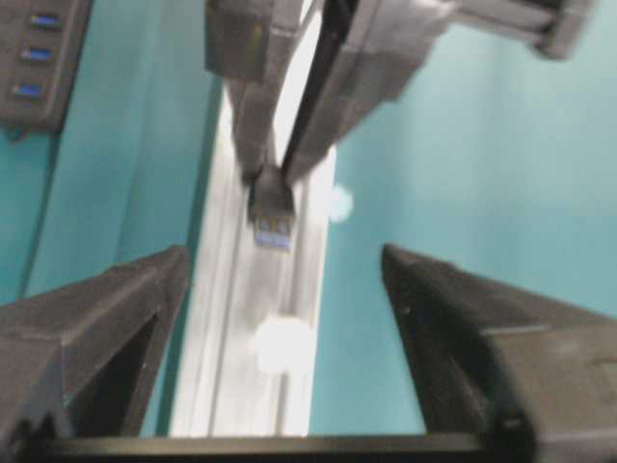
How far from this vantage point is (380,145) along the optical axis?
0.34 m

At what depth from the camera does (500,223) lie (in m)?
0.33

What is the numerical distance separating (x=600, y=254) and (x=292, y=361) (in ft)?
0.59

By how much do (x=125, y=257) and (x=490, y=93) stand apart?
223 millimetres

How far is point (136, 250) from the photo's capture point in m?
0.31

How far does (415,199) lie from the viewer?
0.33m

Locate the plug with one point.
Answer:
(272,217)

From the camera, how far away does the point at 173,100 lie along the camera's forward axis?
0.34m

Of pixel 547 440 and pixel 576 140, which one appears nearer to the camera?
pixel 547 440

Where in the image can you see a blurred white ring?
(281, 343)

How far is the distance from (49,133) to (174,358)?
0.14 m

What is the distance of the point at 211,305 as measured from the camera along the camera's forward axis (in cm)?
28.5

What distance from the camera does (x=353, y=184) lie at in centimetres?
33.2

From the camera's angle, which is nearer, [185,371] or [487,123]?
[185,371]

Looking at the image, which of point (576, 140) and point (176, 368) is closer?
point (176, 368)

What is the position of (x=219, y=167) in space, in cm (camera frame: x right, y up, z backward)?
(-3.9, 3.0, -30.6)

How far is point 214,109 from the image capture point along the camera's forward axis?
34.1cm

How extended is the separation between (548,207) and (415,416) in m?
0.14

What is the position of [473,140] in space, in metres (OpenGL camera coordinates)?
(0.099, 0.049, -0.345)
